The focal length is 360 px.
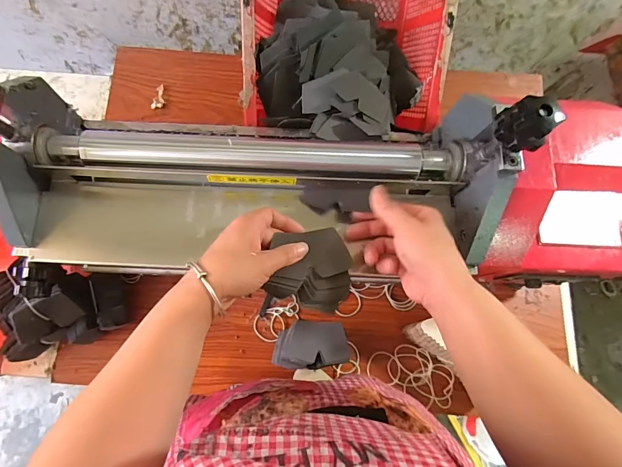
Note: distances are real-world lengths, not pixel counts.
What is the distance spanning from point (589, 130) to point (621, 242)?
14.0 centimetres

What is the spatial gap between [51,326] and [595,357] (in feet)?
5.19

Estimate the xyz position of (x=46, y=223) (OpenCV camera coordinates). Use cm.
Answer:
(-31.0, -1.2, 39.4)

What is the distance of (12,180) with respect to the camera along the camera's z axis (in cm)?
35.1

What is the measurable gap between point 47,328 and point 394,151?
0.51 metres

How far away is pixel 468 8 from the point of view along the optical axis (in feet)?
2.50

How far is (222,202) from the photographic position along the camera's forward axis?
0.42 meters

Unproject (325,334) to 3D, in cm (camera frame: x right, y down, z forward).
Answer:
(1.7, 14.2, 51.6)

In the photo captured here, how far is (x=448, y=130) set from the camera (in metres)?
0.48

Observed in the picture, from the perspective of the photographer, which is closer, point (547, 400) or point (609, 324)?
point (547, 400)

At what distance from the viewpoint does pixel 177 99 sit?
0.64 m

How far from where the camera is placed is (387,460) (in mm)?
223

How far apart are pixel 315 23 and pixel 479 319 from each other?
0.43 meters

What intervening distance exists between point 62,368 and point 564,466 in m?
0.62

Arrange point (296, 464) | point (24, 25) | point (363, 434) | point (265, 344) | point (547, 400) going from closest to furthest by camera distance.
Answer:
point (296, 464) → point (363, 434) → point (547, 400) → point (265, 344) → point (24, 25)

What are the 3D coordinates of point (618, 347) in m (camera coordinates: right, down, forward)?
(1.009, 0.377, 1.317)

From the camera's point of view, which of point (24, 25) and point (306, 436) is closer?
point (306, 436)

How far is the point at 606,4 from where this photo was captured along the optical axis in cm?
77.7

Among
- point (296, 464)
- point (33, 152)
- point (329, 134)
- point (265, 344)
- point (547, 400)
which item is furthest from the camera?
point (265, 344)

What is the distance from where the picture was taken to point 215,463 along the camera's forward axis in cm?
19.5

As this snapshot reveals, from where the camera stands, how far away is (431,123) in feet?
1.90

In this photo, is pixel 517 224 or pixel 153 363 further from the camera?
pixel 517 224

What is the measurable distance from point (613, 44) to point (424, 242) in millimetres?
777
